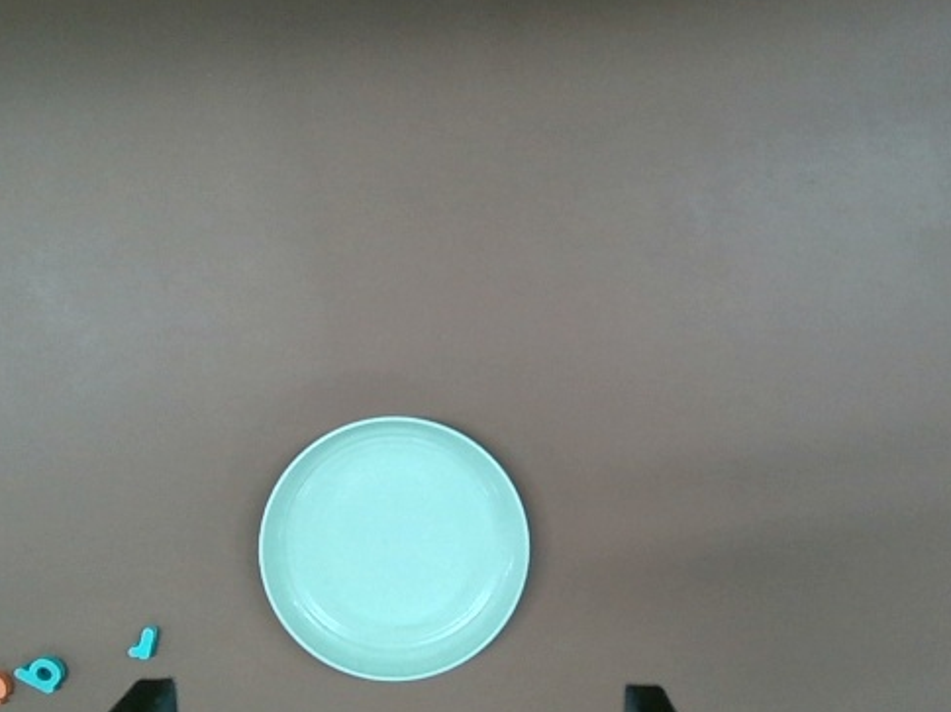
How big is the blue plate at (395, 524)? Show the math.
Actual span: about 19.7 cm
Edges: (259, 549), (528, 549)
Span in pixels = 528 - 259 = 269 px
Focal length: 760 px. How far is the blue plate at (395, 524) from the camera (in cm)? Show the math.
Distance = focal length * actual span / span in pixels = 760 * 19.7 / 269 = 55.7 cm
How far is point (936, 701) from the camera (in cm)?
60.8
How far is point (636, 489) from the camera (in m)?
0.584
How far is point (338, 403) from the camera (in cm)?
57.0
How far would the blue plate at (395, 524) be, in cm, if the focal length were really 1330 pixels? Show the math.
Distance = focal length * actual span / span in pixels = 1330 * 19.7 / 269 = 97.4 cm
